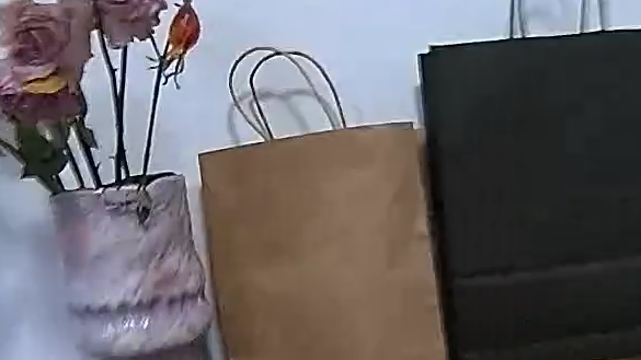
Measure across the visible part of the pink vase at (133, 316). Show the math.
Real span ≈ 12.1 cm
Endpoints: (77, 328), (210, 302)
Apparent span = √((210 - 77)² + (328 - 302)²) = 136 px
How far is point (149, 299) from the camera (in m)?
0.67
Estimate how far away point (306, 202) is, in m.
0.73
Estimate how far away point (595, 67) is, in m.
0.68
